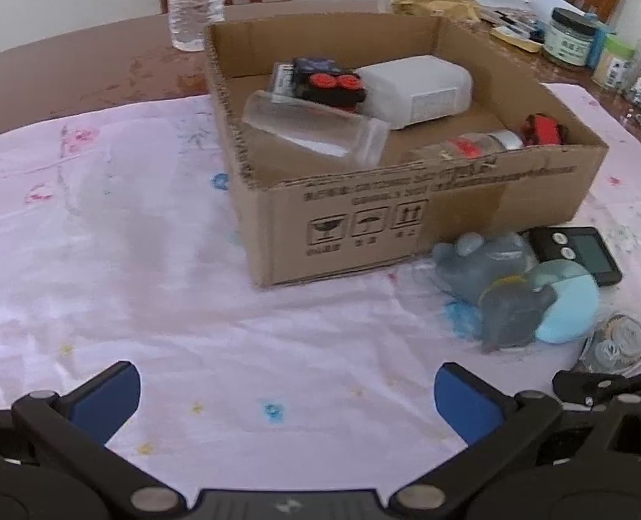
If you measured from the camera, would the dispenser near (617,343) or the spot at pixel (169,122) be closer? The dispenser near (617,343)
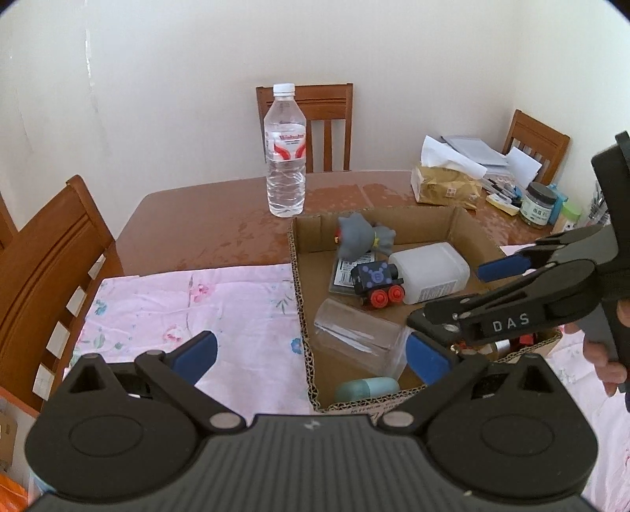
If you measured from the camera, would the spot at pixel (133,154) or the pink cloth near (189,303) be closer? The pink cloth near (189,303)
